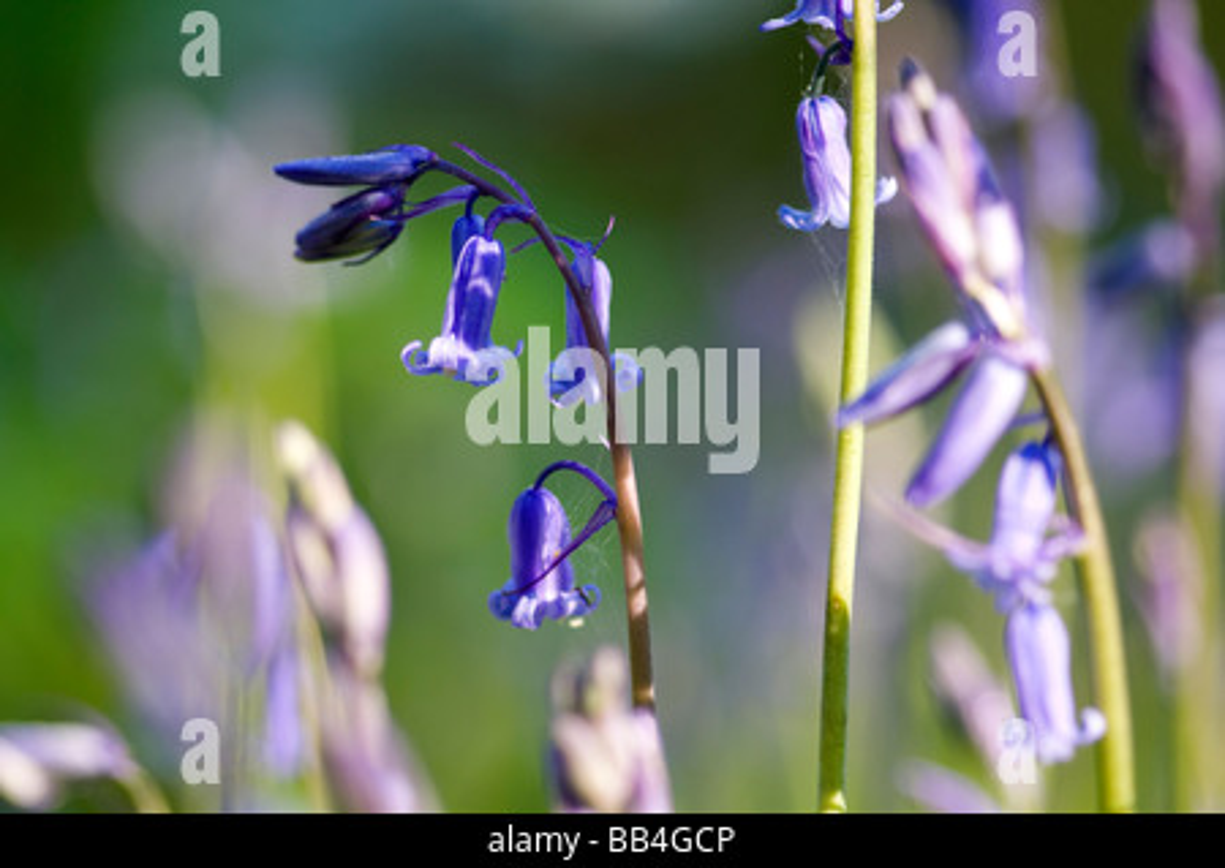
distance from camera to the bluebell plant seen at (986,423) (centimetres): 29.0
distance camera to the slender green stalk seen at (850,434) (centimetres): 28.7
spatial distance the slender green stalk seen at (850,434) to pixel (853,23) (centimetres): 5.0
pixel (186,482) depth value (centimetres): 37.2
